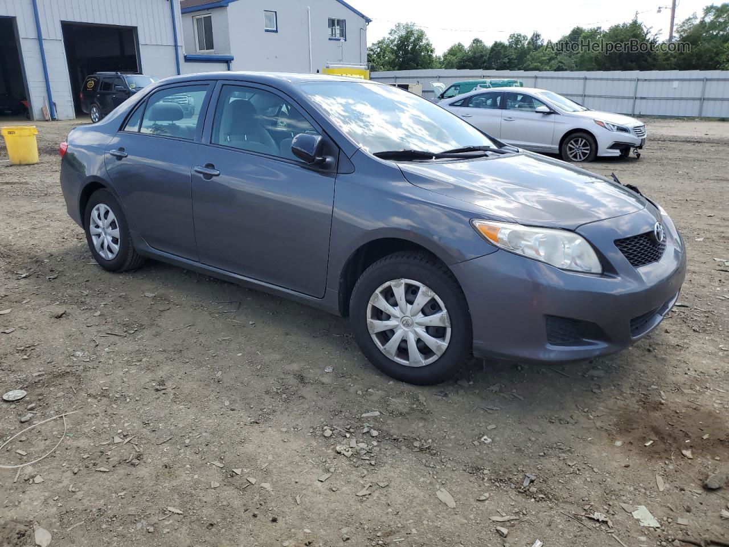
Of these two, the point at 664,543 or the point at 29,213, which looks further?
the point at 29,213

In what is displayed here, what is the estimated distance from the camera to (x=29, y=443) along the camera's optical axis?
302cm

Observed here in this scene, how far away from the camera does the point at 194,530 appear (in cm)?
246

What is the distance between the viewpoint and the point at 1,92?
107 ft

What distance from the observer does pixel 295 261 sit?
3893mm

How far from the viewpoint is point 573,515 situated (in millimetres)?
2551

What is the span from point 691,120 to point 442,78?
13.4m

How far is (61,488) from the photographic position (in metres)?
2.70

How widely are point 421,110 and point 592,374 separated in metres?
2.23

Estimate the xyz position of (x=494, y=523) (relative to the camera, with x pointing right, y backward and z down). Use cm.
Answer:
(53, -251, 103)

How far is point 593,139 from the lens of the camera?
12672 millimetres

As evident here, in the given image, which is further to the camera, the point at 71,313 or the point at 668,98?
the point at 668,98

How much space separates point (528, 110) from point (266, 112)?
33.8 feet

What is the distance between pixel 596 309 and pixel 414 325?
3.12 feet

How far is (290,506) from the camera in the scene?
2602 mm

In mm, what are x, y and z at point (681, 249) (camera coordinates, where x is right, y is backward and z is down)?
(1972, -3801, -151)

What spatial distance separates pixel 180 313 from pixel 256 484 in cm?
218

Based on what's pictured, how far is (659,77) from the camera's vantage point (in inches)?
1143

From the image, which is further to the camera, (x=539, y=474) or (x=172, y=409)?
(x=172, y=409)

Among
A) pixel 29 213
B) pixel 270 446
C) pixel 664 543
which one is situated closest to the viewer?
pixel 664 543

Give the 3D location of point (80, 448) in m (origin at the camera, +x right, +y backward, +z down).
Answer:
(-1.39, -2.98, 0.85)

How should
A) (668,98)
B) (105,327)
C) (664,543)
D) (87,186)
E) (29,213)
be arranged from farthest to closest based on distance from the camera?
(668,98) → (29,213) → (87,186) → (105,327) → (664,543)

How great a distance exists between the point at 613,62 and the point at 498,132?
109 ft
